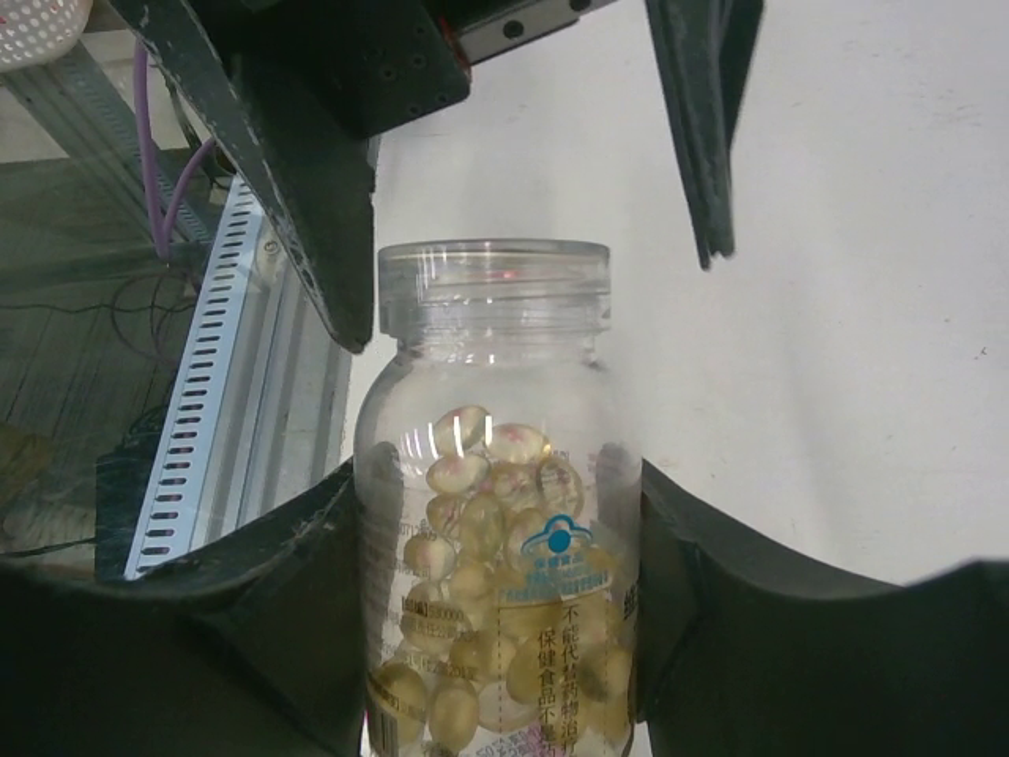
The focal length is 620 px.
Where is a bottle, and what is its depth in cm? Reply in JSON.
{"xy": [498, 461], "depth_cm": 8.8}
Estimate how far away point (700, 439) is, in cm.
37.3
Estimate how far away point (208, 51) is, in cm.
13.4
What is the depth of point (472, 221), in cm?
47.1
